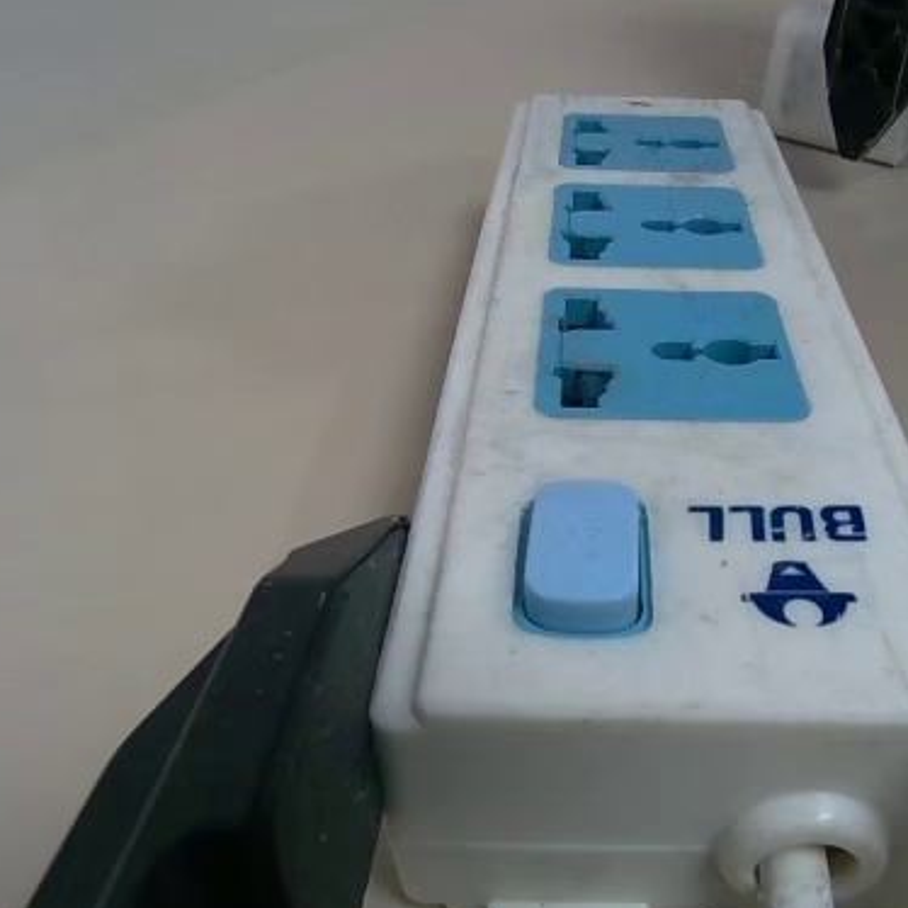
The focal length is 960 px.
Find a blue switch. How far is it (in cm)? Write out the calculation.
Pixel: (586, 537)
Edge pixels: (520, 558), (644, 558)
Size in the image = 644 - 520 = 124 px
Real size ≈ 1.1 cm
Depth = focal length · real size / size in the image = 960 · 1.1 / 124 = 8.5 cm
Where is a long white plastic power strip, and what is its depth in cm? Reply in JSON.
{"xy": [688, 651], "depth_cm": 8.4}
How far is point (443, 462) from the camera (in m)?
0.108
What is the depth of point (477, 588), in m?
0.090
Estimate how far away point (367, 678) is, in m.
0.084
